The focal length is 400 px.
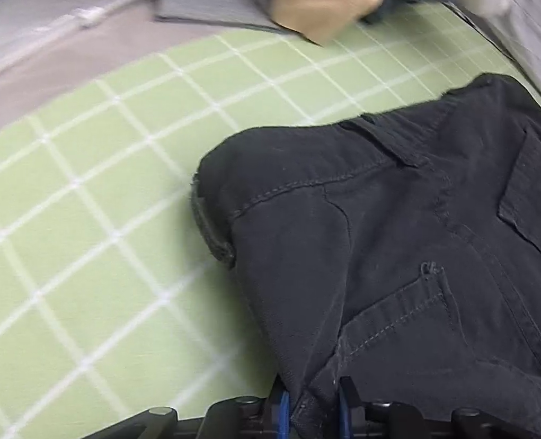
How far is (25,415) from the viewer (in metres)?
0.12

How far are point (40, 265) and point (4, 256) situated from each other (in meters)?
0.02

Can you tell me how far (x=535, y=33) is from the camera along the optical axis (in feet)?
1.30

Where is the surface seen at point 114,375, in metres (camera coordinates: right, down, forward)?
(-0.065, 0.061, 0.142)

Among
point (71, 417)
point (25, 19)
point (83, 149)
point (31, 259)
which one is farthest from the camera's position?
point (25, 19)

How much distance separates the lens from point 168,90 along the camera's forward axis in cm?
22.0

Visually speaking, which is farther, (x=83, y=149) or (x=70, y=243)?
(x=83, y=149)

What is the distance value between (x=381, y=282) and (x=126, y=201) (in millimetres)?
126

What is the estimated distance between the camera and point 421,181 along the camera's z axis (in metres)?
0.20

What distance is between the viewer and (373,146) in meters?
0.20

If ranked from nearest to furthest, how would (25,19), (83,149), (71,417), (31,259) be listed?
(71,417) < (31,259) < (83,149) < (25,19)

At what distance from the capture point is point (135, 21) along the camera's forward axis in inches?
9.65

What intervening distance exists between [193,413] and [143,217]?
91mm

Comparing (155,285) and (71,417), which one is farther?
(155,285)

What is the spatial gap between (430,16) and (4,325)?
1.646ft

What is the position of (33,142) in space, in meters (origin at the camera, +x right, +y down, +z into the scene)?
(-0.128, -0.046, 0.181)

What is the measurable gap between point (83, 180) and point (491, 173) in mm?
247

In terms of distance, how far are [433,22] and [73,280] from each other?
0.45m

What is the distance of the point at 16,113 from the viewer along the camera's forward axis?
0.19m

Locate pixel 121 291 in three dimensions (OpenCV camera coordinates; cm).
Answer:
(-6.5, 2.9, 16.0)

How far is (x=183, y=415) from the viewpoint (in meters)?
0.14

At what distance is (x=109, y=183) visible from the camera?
18.3cm
